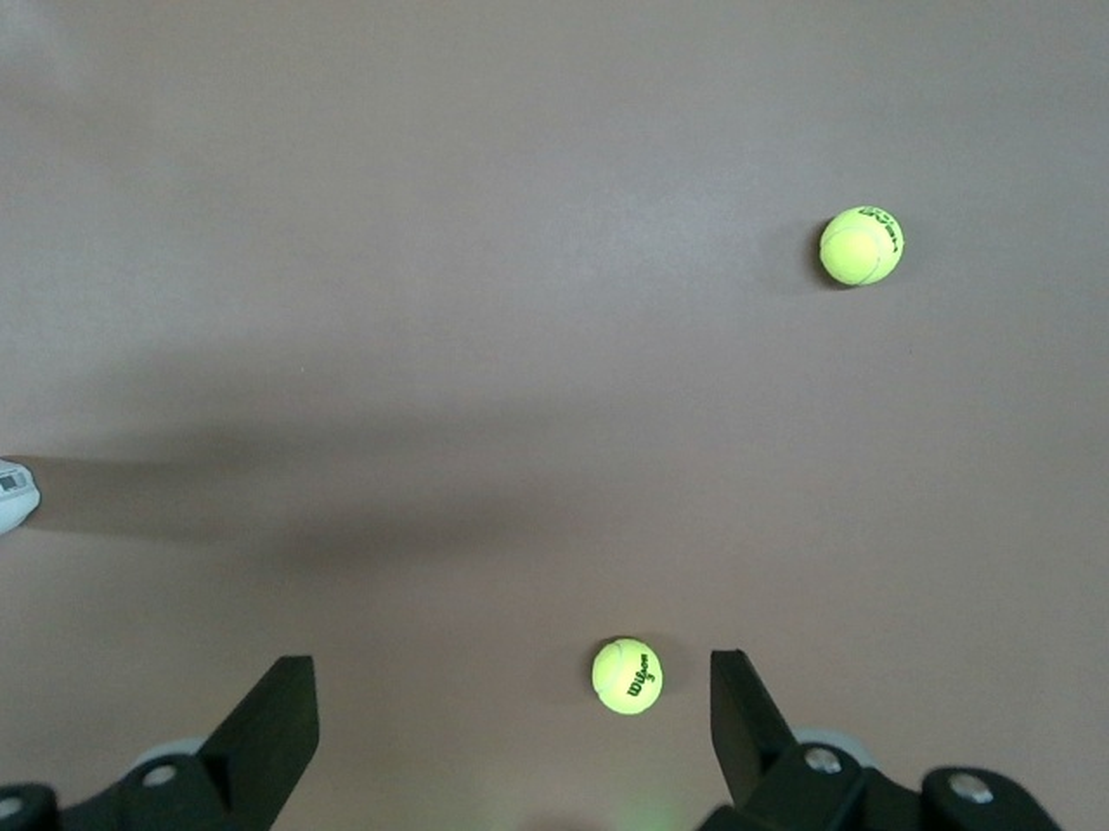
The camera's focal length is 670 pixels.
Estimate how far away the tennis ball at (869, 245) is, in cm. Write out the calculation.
Real size ≈ 6.8 cm
Opposite edges: (820, 245), (903, 245)
Size in pixels = 903 − 820 = 83 px
Depth = focal length × real size / size in pixels = 670 × 6.8 / 83 = 54.9 cm
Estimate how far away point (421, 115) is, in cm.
60.5
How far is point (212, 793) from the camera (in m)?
0.106
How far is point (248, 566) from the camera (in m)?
0.676
